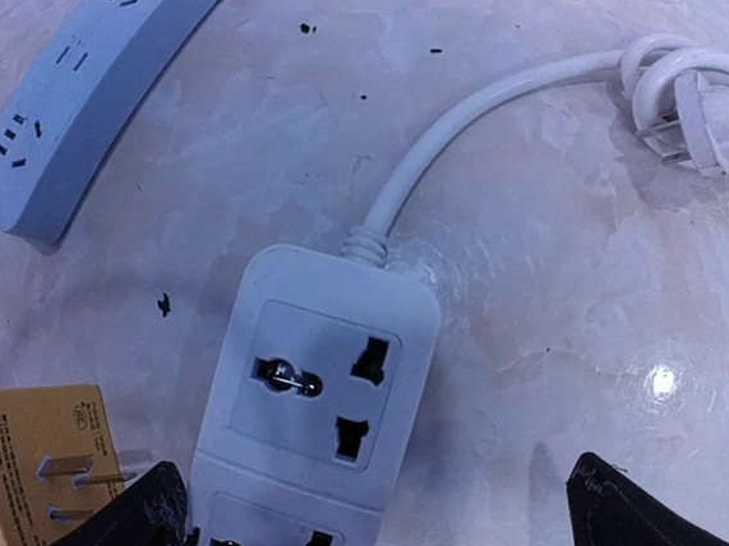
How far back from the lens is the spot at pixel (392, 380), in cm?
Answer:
10.1
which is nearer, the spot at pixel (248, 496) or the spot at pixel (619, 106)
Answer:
spot at pixel (248, 496)
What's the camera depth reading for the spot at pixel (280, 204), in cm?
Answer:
14.1
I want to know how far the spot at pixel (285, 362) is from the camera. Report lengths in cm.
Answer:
10.3
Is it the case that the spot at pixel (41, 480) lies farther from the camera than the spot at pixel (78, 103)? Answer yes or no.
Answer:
no
